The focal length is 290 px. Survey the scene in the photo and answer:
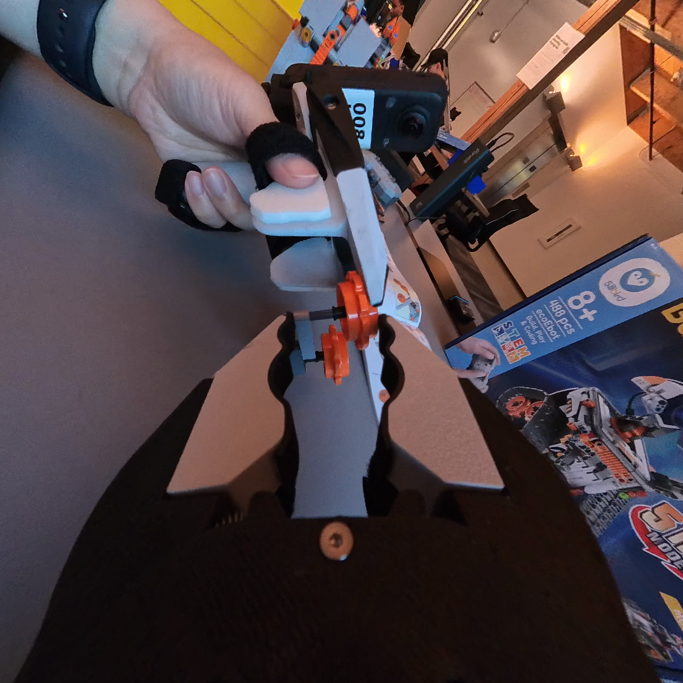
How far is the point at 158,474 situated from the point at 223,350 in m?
0.118

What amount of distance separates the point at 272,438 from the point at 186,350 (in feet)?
0.374

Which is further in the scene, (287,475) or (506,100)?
(506,100)

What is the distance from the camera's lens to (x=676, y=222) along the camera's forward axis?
16.325 feet

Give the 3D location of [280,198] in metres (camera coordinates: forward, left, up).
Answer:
(0.140, 0.030, 0.070)

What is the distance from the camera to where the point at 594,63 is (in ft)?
14.566

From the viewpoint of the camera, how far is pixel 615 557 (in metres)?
0.247

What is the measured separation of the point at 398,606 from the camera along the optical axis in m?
0.043

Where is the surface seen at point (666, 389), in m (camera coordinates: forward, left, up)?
(0.240, -0.272, -0.040)

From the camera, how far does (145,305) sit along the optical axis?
159 millimetres

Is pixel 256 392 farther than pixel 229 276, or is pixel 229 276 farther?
pixel 229 276

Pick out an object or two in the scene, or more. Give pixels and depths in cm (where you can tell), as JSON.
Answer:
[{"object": "grey beam", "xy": [300, 338]}, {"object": "large blue toy box", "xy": [591, 406], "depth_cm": 27.3}, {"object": "larger gear", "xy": [356, 321], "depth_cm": 13.5}]

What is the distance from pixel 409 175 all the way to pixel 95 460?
63.1 cm

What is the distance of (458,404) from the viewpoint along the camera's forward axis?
0.272 ft

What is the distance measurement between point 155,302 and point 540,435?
14.27 inches

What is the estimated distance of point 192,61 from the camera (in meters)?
0.145

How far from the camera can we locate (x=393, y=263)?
0.419 m

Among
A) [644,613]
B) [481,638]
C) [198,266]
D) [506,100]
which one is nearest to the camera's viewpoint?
[481,638]
